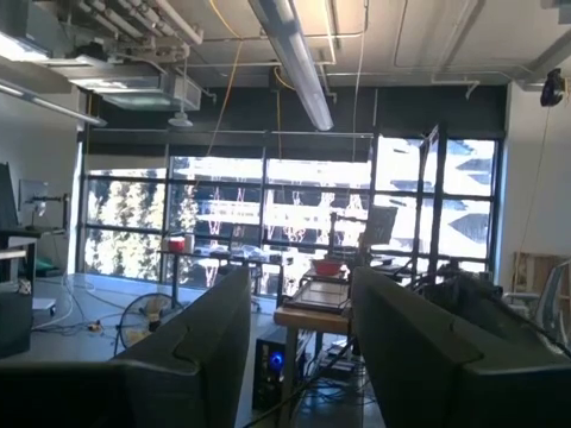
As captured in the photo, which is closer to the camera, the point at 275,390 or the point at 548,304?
the point at 275,390

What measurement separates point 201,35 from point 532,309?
3493mm

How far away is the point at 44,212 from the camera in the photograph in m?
3.839

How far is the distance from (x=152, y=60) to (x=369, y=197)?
2686 mm

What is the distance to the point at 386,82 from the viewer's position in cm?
440.2

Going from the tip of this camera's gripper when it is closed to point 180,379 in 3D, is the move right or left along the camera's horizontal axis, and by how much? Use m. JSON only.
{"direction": "left", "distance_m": 0.019}

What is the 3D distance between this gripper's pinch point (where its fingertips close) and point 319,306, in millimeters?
1996

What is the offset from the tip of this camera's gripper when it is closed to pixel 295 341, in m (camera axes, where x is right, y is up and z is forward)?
(0.044, -0.636, 1.864)

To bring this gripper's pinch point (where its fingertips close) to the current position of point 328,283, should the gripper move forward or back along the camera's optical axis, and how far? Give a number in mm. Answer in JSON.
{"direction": "forward", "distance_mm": 2475}

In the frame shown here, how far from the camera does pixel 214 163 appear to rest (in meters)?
4.825

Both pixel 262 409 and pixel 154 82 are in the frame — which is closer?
pixel 262 409

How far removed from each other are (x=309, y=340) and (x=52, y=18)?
3.260m

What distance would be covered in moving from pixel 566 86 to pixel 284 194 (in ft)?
10.331

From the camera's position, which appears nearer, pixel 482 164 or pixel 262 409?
pixel 262 409

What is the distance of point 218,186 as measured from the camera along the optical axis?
4.796 meters

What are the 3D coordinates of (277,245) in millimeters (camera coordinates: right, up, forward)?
(-96, -375, 4587)

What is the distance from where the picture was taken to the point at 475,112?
172.49 inches

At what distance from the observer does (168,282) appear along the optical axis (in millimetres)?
4801

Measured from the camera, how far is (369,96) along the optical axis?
4564 mm

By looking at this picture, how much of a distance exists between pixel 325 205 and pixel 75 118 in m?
3.349

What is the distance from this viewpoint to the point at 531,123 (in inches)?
161.89

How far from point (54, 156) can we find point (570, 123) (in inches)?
234.97

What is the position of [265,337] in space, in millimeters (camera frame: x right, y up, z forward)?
(-132, -818, 2549)

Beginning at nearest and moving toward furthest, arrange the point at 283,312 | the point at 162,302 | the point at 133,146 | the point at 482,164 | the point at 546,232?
the point at 283,312 < the point at 162,302 < the point at 546,232 < the point at 482,164 < the point at 133,146

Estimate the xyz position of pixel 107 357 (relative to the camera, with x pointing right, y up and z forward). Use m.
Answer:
(-1.417, -1.141, 2.991)

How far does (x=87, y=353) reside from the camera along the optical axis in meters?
3.007

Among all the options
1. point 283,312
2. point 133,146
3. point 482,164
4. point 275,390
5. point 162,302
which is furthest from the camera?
point 133,146
